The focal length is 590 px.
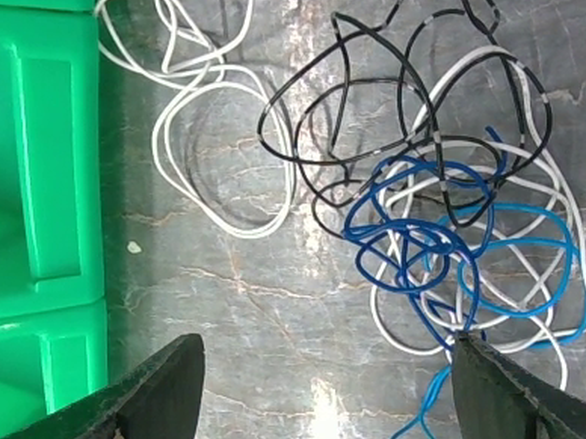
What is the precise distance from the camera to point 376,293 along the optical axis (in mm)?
248

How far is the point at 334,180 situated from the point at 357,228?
0.021 meters

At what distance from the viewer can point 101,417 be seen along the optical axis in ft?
0.304

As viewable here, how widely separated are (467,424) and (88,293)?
0.188 metres

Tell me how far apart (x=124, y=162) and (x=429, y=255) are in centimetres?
14.1

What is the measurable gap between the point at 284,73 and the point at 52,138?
0.091m

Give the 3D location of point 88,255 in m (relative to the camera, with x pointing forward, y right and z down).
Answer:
(0.256, -0.087, 0.016)

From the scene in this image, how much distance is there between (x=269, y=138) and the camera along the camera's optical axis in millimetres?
241

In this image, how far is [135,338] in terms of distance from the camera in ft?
1.024

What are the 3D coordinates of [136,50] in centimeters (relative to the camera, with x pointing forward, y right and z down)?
(25.0, -6.2, -6.8)

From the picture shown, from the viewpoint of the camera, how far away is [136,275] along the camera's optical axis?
295 millimetres

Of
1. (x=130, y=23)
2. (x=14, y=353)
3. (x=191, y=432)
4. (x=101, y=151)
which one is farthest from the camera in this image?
(x=14, y=353)

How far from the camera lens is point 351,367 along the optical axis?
267 mm

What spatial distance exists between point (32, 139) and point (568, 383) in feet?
0.755

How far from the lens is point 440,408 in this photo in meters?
0.256

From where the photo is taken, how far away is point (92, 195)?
0.248m

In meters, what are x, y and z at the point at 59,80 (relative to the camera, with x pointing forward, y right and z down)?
(0.223, -0.083, -0.049)

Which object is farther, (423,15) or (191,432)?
(423,15)

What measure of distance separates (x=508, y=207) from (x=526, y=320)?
0.172 ft

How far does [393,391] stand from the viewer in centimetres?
26.3

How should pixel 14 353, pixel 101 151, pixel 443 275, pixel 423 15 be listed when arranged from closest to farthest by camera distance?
pixel 423 15 → pixel 443 275 → pixel 101 151 → pixel 14 353

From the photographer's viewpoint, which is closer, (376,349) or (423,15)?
(423,15)

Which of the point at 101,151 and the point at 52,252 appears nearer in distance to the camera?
the point at 52,252
